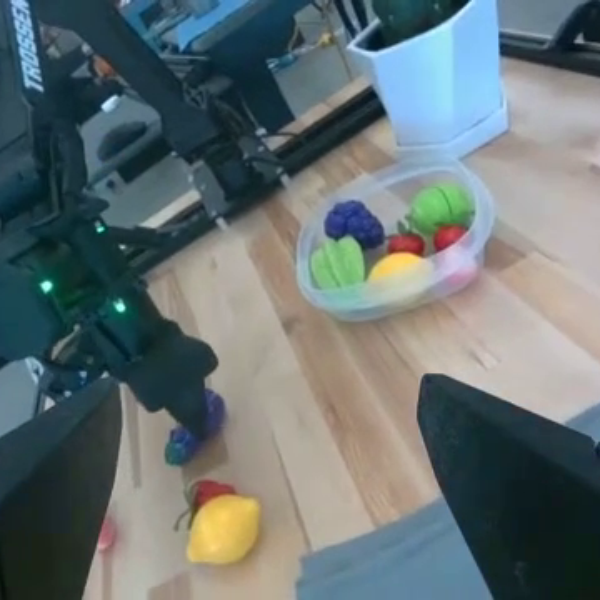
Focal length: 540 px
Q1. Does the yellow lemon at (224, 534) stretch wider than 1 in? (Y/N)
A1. Y.

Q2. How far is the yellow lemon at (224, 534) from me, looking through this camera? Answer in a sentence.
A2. The distance from the camera to the yellow lemon at (224, 534) is 14.2 in.

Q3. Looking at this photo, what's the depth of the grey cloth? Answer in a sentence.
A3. Along the camera's viewing axis, the grey cloth is 12.1 in out.

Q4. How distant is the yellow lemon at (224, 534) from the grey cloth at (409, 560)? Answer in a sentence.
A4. The real-world distance between the grey cloth at (409, 560) and the yellow lemon at (224, 534) is approximately 4.7 in.

